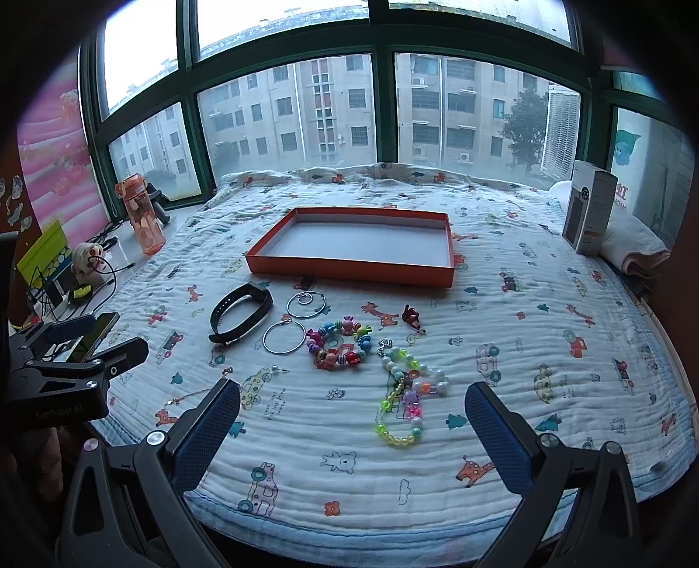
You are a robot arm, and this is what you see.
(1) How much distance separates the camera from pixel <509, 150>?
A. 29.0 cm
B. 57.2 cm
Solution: B
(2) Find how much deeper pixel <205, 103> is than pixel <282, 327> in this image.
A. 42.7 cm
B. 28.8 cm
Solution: B
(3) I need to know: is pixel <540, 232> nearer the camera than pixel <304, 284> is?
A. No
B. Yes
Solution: A
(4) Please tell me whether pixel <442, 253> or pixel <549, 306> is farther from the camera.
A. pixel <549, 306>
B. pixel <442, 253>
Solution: B
